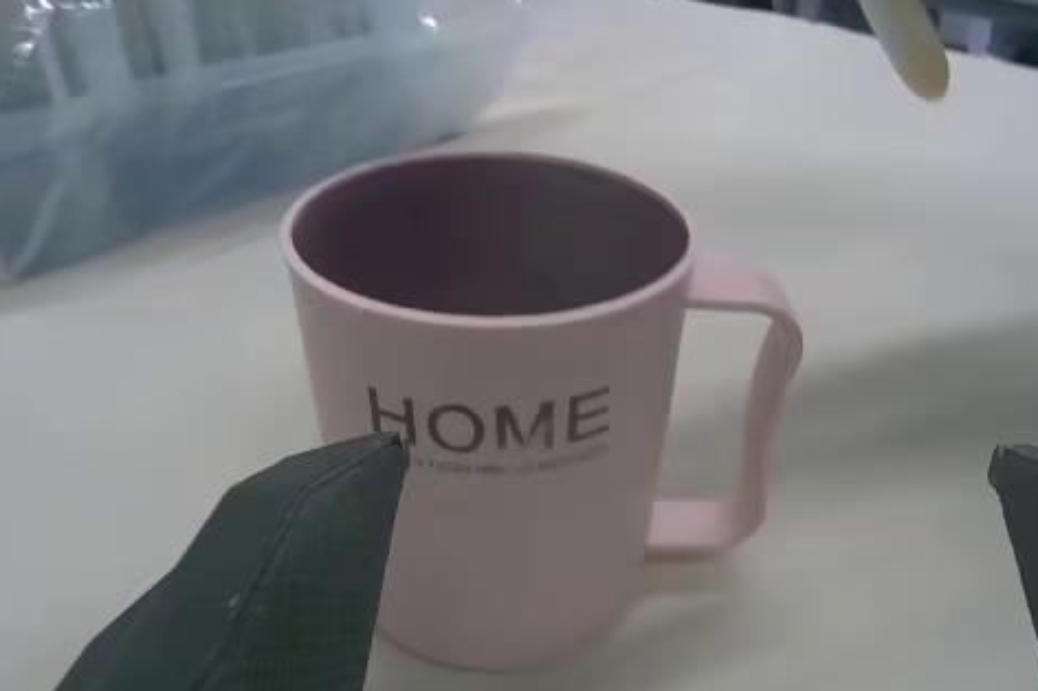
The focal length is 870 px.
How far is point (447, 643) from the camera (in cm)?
18.2
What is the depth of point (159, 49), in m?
0.314
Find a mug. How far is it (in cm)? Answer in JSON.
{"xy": [484, 353], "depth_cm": 13.9}
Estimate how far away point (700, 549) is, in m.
0.215
